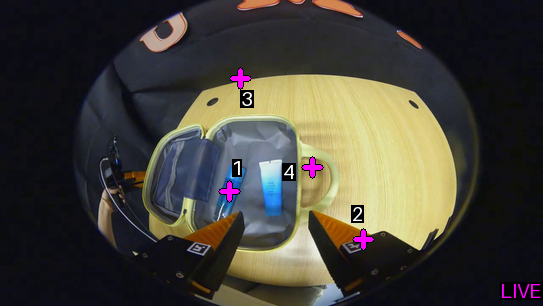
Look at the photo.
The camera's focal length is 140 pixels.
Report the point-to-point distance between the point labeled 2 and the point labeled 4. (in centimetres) 22.8 centimeters.
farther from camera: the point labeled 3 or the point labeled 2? The point labeled 3.
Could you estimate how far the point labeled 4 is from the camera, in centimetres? 28.6 centimeters.
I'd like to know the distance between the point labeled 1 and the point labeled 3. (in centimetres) 50.6 centimeters.
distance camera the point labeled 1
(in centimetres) 25.7 centimeters.
